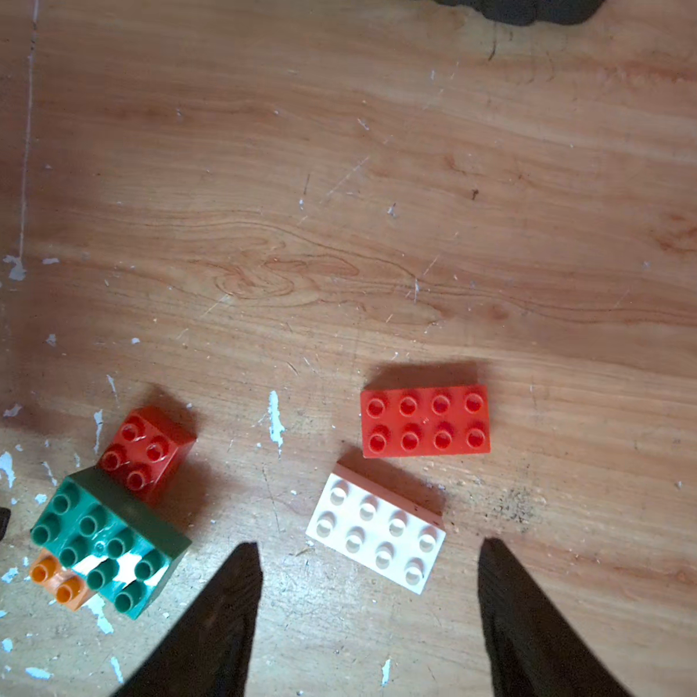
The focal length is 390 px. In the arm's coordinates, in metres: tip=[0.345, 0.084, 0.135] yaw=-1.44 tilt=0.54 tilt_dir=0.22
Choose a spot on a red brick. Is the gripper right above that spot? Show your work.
Red brick: at (424, 421)
Where the gripper would land: (386, 458)
Gap right in the image ≈ 0.020 m
Gap up in the image ≈ 0.021 m
Image right, in the arm's axes = (cos(yaw), sin(yaw)) = (cos(-1.44), sin(-1.44)) = (0.130, -0.991)
Image up, in the arm's axes = (-sin(yaw), cos(yaw)) = (0.991, 0.130)
Move = gap right × image right + gap up × image up = 0.020 × (0.130, -0.991) + 0.021 × (0.991, 0.130) = (0.023, -0.017) m
New position = tip + move = (0.345, 0.084) + (0.023, -0.017) = (0.368, 0.067) m
Length of the move = √(0.023² + (-0.017)²) = 0.029 m
Lined up (within 0.02 m)? 0.029 ≥ 0.02, so no
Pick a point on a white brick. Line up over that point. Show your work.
White brick: at (393, 532)
Where the gripper would land: (386, 458)
Gap right in the image ≈ 0.004 m
Gap up in the image ≈ -0.030 m
Image right, in the arm's axes = (cos(yaw), sin(yaw)) = (cos(-1.44), sin(-1.44)) = (0.130, -0.991)
Image up, in the arm's axes = (-sin(yaw), cos(yaw)) = (0.991, 0.130)
Move = gap right × image right + gap up × image up = 0.004 × (0.130, -0.991) + (-0.030) × (0.991, 0.130) = (-0.029, -0.008) m
New position = tip + move = (0.345, 0.084) + (-0.029, -0.008) = (0.316, 0.076) m
Length of the move = √((-0.029)² + (-0.008)²) = 0.030 m
Lined up before moving (within 0.02 m)? 0.030 ≥ 0.02, so no
